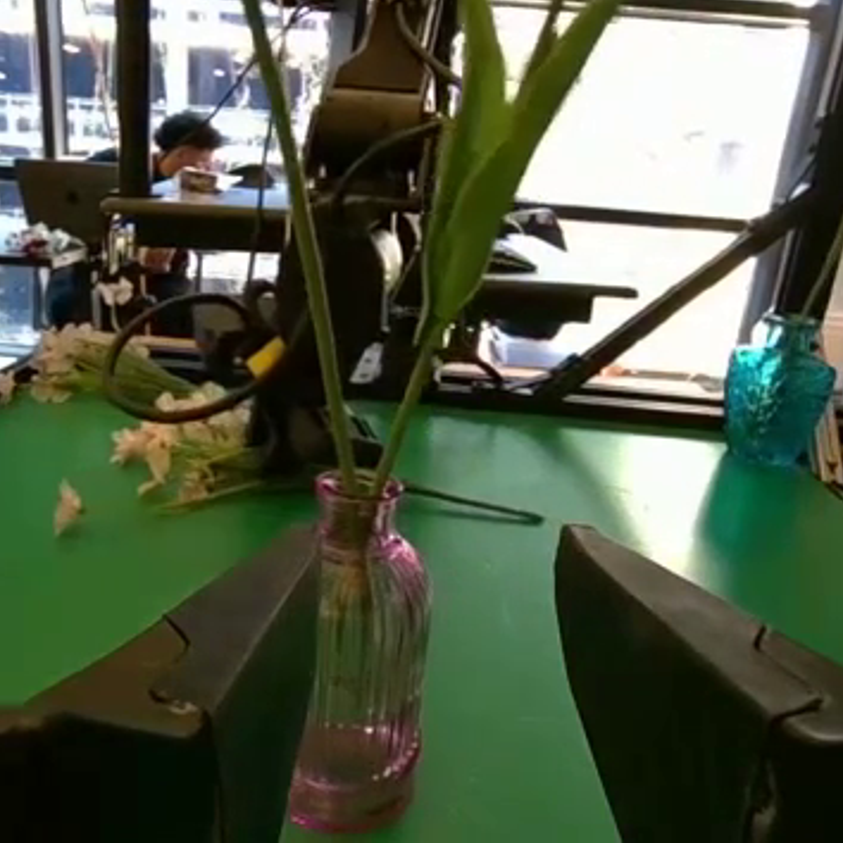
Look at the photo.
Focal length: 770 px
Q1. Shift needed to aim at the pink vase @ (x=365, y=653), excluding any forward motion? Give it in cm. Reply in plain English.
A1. About 1.3 cm left and 9.4 cm down.

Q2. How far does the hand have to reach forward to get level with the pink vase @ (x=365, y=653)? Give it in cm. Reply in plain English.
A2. About 10.4 cm.

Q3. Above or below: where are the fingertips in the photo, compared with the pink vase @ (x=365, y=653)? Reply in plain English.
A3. The fingertips appear above the pink vase @ (x=365, y=653) in the photo.

